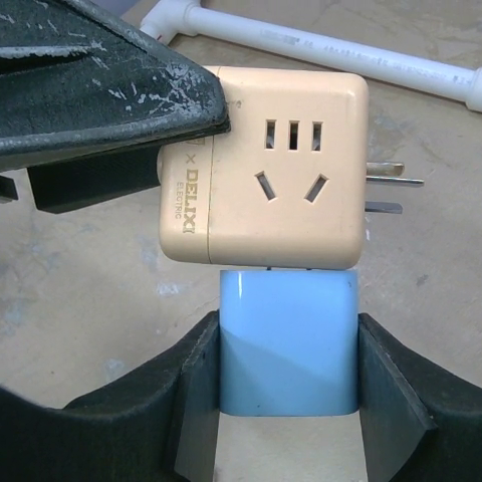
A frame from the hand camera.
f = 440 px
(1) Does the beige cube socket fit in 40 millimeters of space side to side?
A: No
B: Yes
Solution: A
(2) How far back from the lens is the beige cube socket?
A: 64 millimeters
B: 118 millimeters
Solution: B
